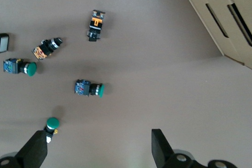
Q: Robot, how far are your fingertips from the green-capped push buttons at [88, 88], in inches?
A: 13.1 in.
